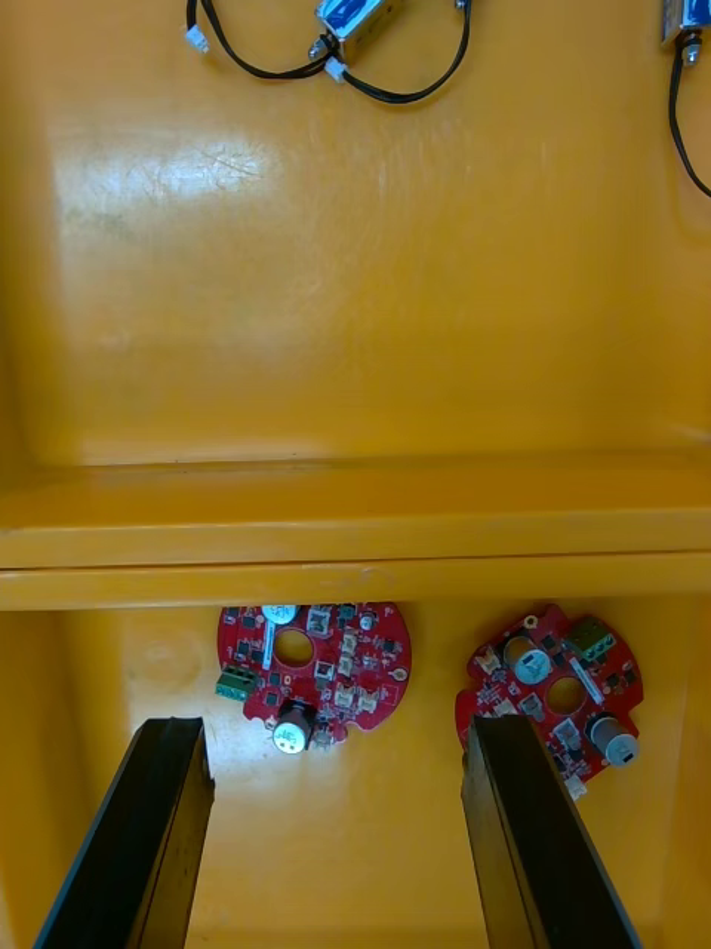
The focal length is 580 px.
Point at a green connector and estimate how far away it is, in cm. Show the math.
Position in the image: (230, 684)
Opposite edges: (220, 678), (255, 688)
Span in pixels = √((255 − 220)² + (688 − 678)²) = 36 px
True span ≈ 1.7 cm
Distance from the camera = focal length × true span / span in pixels = 580 × 1.7 / 36 = 27.4 cm
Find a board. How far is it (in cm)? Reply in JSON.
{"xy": [608, 676], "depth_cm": 27.2}
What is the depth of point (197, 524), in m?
0.196
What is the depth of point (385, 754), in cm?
28.8
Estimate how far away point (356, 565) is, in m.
0.198
